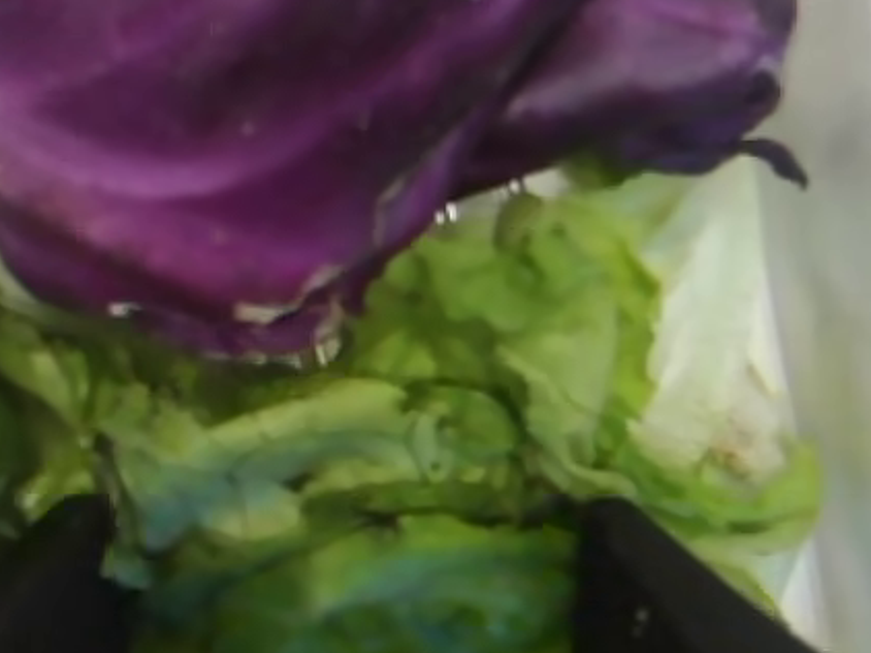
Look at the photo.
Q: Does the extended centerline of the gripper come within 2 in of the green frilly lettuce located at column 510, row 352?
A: Yep
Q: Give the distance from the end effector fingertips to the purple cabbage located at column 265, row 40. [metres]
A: The fingertips are 0.062 m from the purple cabbage located at column 265, row 40.
